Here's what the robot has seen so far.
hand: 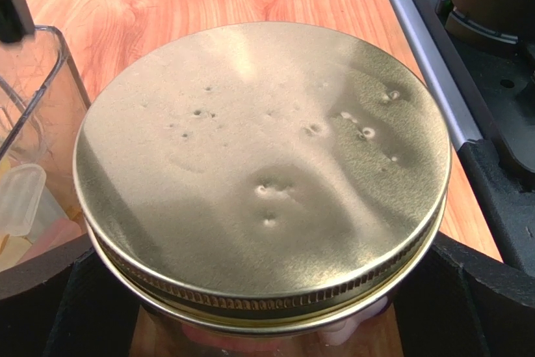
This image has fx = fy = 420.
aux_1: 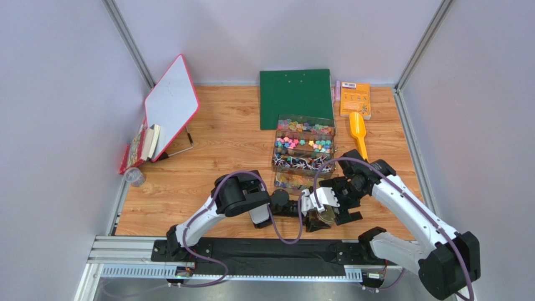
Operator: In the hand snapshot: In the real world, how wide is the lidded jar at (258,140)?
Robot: Around 7.6 cm, I'd say.
